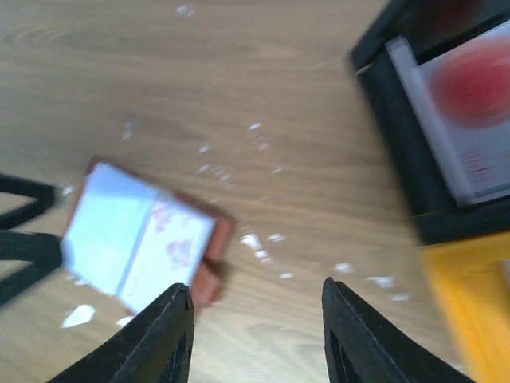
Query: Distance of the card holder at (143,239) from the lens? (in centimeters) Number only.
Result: 24.8
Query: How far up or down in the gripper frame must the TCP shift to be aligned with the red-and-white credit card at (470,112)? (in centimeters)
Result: 3.4 up
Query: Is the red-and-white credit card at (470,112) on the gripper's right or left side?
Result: right
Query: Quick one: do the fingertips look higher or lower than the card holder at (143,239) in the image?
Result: lower
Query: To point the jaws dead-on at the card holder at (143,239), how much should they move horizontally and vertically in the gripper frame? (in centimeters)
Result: 9.0 left and 7.1 down
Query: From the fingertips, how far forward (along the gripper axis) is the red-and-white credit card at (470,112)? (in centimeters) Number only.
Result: 11.2
